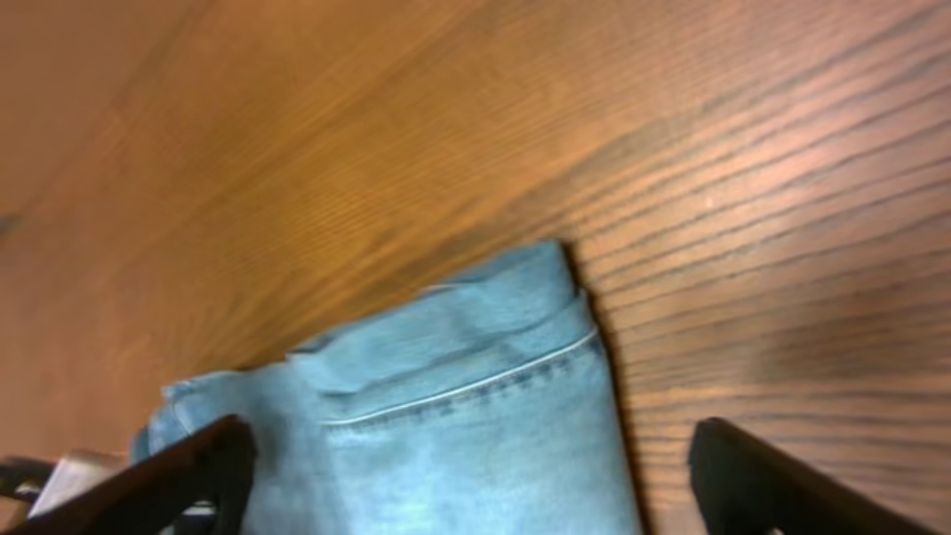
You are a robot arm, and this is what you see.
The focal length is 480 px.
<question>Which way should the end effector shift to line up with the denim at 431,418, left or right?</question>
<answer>left</answer>
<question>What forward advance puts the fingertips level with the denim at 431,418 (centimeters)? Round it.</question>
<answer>14 cm</answer>
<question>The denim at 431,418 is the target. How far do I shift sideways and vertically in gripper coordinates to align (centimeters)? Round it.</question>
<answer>2 cm to the left; 12 cm down</answer>
